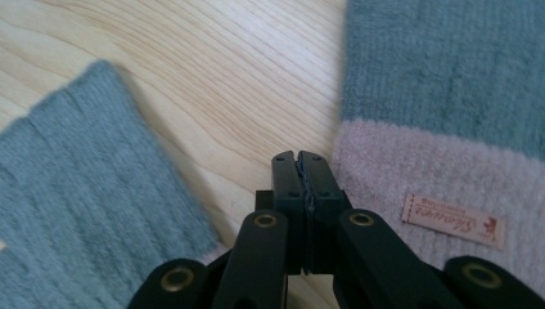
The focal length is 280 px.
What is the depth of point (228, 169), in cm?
12.2
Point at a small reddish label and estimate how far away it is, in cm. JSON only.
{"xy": [465, 223], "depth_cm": 8.9}
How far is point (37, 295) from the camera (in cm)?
11.5
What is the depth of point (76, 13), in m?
0.141
